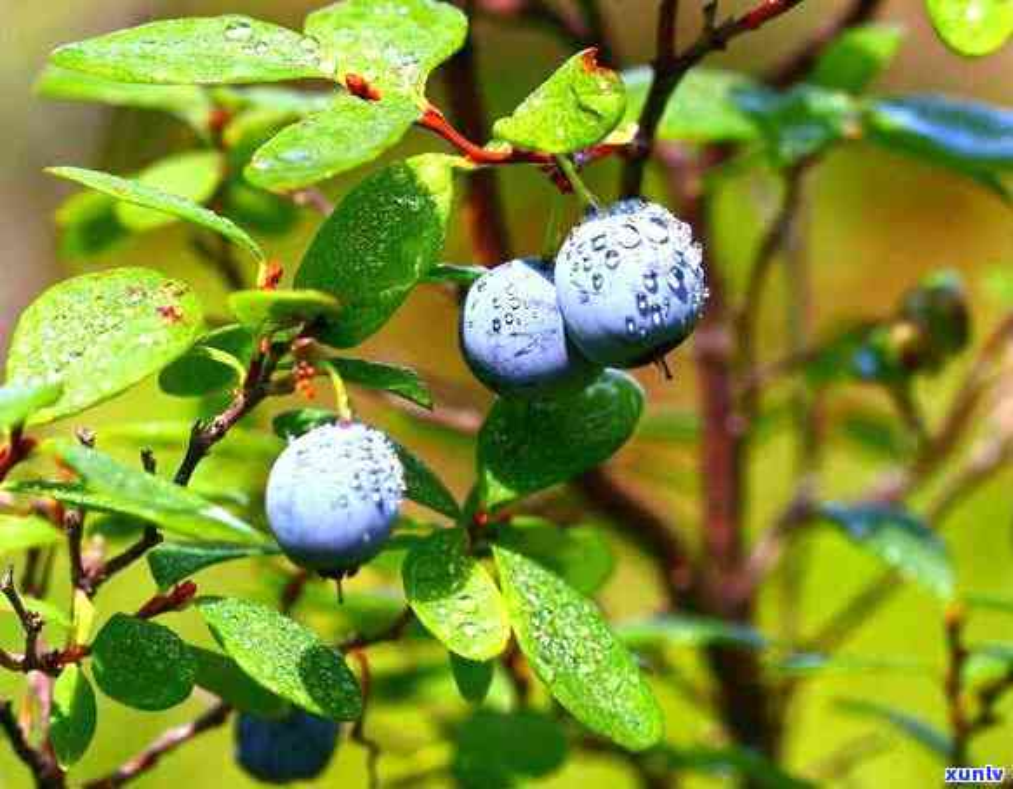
What's the spatial distance between the blueberry seen at (629,284) and the green leaf seen at (197,54)?
A string stretched from the blueberry seen at (629,284) to the green leaf seen at (197,54) would measure 3.0 cm.
How far back from the lens is the blueberry seen at (629,284)?
The blueberry seen at (629,284) is at a depth of 15.4 cm.
camera to the oval green leaf seen at (577,654) distance pls
Measured from the camera, the oval green leaf seen at (577,654) is 16.2 cm away.
How far back from the lens is the green leaf seen at (197,54)?
From the viewpoint of this photo, the green leaf seen at (197,54) is 15.7 cm away.
If I drew a straight line from the spot at (315,550) to the oval green leaf seen at (577,654), how long would it be?
Measured point to point, the spot at (315,550) and the oval green leaf seen at (577,654) are 2.0 cm apart.
